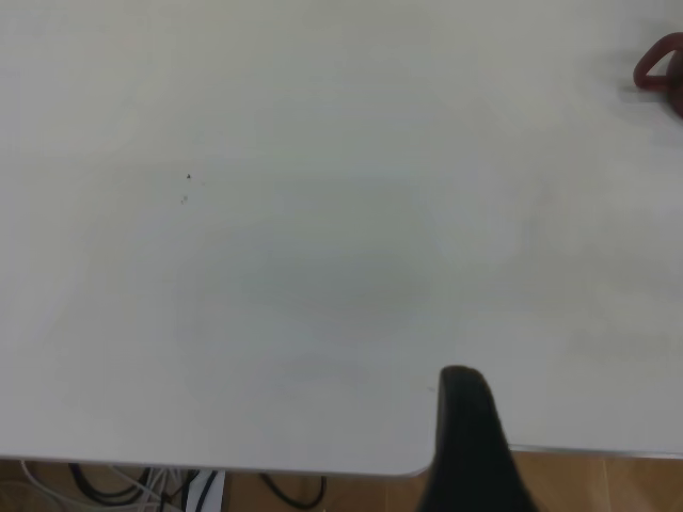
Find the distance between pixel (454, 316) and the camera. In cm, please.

49.1 cm

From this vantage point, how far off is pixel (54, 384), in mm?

469 mm

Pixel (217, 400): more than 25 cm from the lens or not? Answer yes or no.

yes

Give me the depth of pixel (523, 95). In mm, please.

577 mm

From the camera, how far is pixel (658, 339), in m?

0.484 m

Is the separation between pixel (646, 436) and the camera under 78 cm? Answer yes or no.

yes

